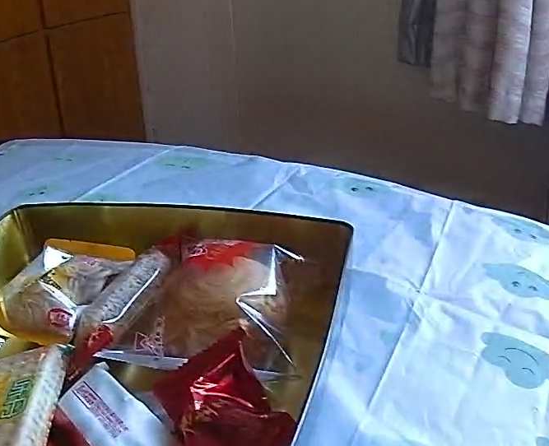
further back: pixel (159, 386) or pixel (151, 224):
Pixel (151, 224)
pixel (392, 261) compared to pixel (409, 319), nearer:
Pixel (409, 319)
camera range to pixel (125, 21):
1.699 metres
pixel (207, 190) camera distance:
0.509 metres
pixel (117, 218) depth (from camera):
0.368 metres
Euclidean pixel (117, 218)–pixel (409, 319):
0.222 metres
